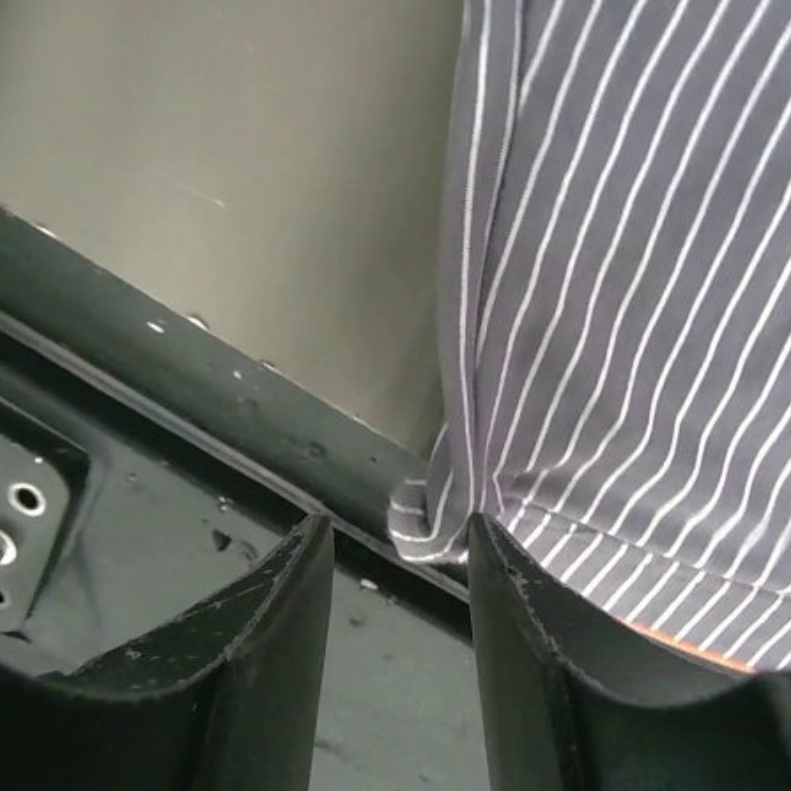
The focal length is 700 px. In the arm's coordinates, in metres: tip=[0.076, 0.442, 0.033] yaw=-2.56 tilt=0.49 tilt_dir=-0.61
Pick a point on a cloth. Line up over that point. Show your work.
Cloth: pixel (712, 266)
Going straight down, the gripper lands at: (416, 478)
Gap right in the picture: about 0.059 m
Gap up in the picture: about 0.055 m
Picture right, in the arm's axes = (cos(yaw), sin(yaw)) = (cos(-2.56), sin(-2.56)) = (-0.836, -0.549)
Picture up, in the arm's axes = (-sin(yaw), cos(yaw)) = (0.549, -0.836)
Move = gap right * picture right + gap up * picture up = 0.059 * (-0.836, -0.549) + 0.055 * (0.549, -0.836) = (-0.019, -0.078) m
New position = tip + move = (0.076, 0.442) + (-0.019, -0.078) = (0.057, 0.364) m
Distance to move = sqrt((-0.019)^2 + (-0.078)^2) = 0.080 m
Lined up before moving (within 0.02 m)? 0.080 >= 0.02, so no
